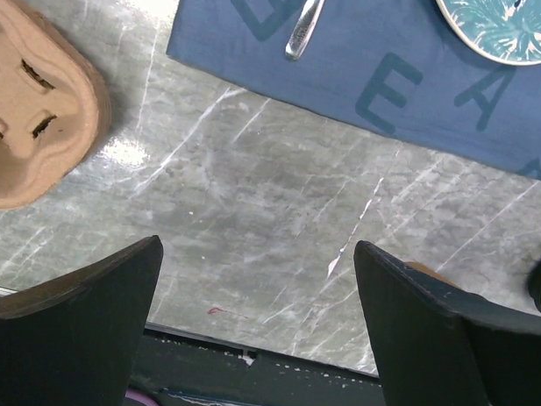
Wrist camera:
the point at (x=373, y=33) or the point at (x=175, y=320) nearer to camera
point at (x=373, y=33)
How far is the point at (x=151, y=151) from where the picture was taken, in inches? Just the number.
10.6
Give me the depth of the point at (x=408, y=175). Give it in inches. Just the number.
12.8
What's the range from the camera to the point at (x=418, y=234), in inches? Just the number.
13.8
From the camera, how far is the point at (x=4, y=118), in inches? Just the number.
8.6
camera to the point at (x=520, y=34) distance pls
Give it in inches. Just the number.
11.1
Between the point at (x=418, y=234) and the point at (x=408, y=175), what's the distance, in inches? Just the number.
2.7
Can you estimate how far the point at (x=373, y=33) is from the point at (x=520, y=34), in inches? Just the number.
4.9
